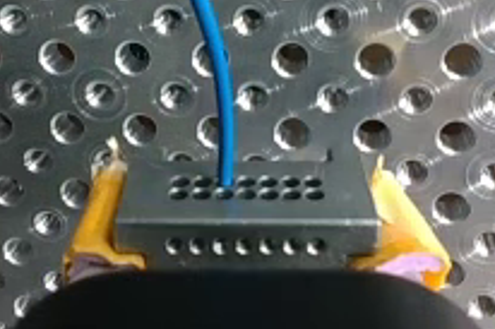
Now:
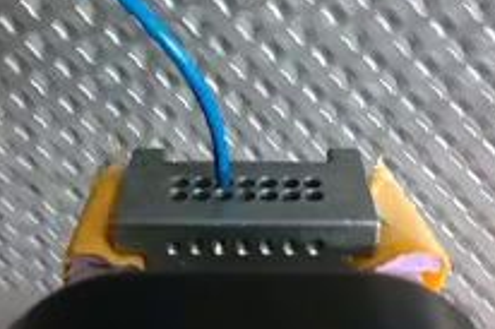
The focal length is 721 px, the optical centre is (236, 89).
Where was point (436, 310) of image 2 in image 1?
on the gripper
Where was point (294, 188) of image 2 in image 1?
on the gripper
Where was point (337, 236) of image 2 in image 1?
moved
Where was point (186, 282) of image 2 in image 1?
on the gripper
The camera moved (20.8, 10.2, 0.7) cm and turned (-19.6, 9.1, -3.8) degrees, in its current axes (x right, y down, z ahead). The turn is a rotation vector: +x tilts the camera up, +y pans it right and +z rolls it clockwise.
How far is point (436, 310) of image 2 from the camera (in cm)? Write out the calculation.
In image 1: it moves with the camera, so can't triangulate
Estimated depth ≈ 8.7 cm
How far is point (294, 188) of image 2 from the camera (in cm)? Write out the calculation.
In image 1: it moves with the camera, so can't triangulate
Estimated depth ≈ 12.9 cm
